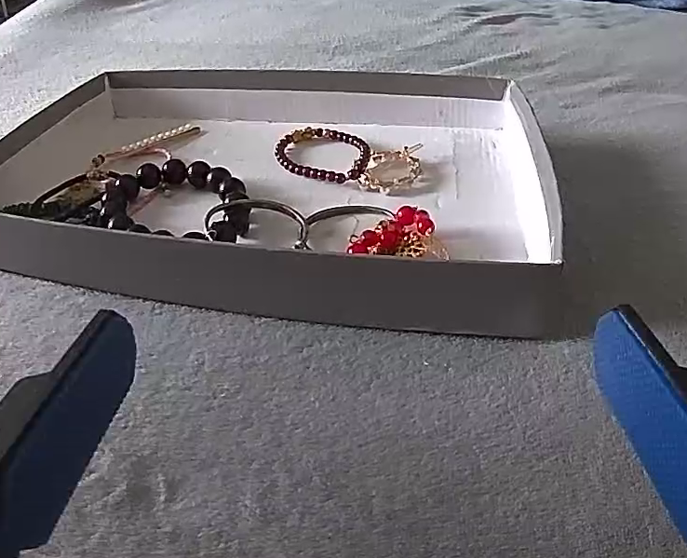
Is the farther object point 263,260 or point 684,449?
point 263,260

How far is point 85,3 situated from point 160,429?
688 mm

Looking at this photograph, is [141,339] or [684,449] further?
[141,339]

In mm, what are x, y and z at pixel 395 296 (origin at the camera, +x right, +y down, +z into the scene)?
(19, 7, 211)

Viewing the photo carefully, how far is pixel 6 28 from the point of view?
59.0 centimetres

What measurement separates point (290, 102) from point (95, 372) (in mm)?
301

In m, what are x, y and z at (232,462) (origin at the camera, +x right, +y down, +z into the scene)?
(-0.035, 0.060, 0.177)

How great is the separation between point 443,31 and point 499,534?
20.81 inches

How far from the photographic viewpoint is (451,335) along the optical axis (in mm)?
222

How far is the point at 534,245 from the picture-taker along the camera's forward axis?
0.24m

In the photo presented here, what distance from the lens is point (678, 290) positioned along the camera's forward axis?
23.1cm

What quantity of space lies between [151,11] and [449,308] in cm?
64.2

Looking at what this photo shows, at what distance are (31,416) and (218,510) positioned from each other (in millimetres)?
99

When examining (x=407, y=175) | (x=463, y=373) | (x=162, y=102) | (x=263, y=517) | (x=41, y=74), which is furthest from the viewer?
(x=41, y=74)

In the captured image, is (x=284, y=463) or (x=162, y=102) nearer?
(x=284, y=463)

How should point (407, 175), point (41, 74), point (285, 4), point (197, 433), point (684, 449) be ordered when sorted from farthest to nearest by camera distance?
point (285, 4), point (41, 74), point (407, 175), point (197, 433), point (684, 449)

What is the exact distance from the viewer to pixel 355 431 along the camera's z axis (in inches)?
7.37

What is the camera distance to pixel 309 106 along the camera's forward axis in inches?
14.43

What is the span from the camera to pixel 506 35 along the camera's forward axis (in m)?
0.55

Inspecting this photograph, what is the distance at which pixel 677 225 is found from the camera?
0.27m

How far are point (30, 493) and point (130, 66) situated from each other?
1.681ft

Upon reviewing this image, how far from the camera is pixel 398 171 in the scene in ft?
1.01

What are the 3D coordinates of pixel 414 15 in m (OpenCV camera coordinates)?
(0.083, -0.304, 0.614)
